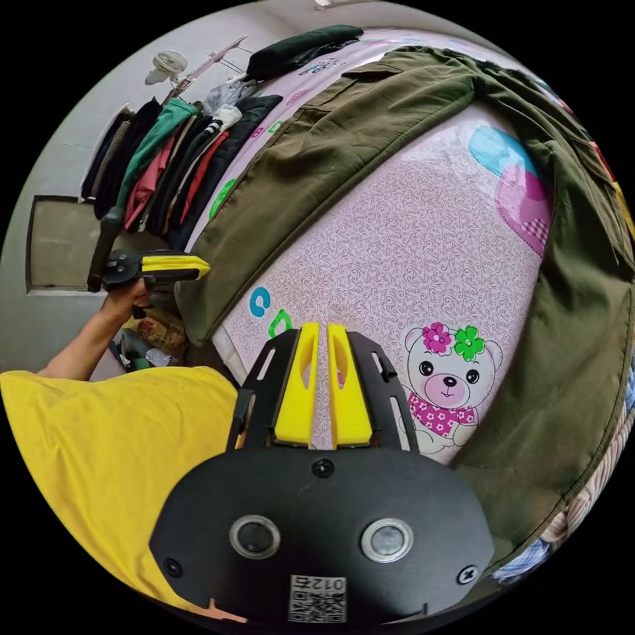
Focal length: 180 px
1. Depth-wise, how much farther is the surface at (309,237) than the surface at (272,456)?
Roughly 191 mm farther from the camera.
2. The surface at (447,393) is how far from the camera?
Roughly 161 mm from the viewpoint.
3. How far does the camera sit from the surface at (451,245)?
Depth: 161 mm.
